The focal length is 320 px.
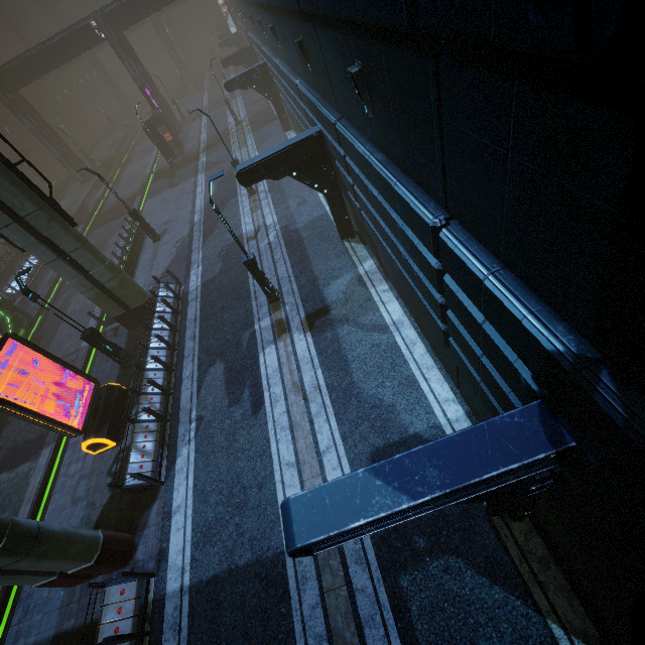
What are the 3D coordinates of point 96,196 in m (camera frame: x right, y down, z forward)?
(-27.34, -15.28, 38.97)

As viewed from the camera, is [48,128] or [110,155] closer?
[48,128]

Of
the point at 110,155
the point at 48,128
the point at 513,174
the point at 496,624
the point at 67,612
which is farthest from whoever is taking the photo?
the point at 110,155

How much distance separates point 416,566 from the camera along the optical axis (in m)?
7.21

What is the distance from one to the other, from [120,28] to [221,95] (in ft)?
50.1

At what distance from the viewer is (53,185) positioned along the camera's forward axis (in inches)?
1893

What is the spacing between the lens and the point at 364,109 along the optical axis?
6.61 meters

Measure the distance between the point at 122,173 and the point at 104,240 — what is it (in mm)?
19019

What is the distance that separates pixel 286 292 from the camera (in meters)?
14.6

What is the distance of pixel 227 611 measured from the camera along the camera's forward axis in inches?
312

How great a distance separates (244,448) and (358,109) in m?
9.97

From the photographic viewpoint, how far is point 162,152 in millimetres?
31422

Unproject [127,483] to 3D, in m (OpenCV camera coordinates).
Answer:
(-6.26, 5.16, 10.35)

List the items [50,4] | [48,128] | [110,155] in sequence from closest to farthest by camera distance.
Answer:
[48,128]
[110,155]
[50,4]

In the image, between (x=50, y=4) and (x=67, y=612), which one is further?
(x=50, y=4)

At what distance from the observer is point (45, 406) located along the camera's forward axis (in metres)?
17.3

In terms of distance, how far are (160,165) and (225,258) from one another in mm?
24373

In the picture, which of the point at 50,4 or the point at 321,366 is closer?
the point at 321,366

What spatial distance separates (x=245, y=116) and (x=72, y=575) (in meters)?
39.7

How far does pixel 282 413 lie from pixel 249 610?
4942mm

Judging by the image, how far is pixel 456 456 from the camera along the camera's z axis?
383 centimetres

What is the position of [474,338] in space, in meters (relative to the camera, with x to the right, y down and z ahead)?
(2.52, 0.26, 5.37)

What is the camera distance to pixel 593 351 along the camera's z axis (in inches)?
122
